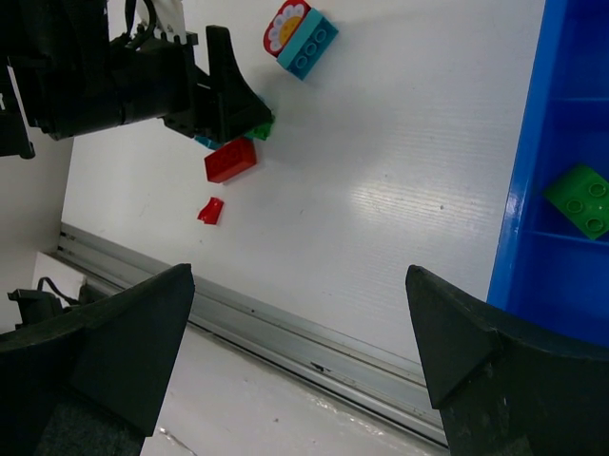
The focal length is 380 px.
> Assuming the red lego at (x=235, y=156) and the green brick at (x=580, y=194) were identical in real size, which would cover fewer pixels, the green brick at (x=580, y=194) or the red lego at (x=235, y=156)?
the red lego
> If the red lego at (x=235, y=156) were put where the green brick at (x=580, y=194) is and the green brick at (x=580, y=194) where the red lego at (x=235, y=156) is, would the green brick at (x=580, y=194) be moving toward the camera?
no
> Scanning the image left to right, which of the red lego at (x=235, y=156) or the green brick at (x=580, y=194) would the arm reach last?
the green brick
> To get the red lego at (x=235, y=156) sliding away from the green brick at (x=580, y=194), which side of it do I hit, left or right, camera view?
right
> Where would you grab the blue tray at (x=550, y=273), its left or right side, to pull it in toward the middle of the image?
left
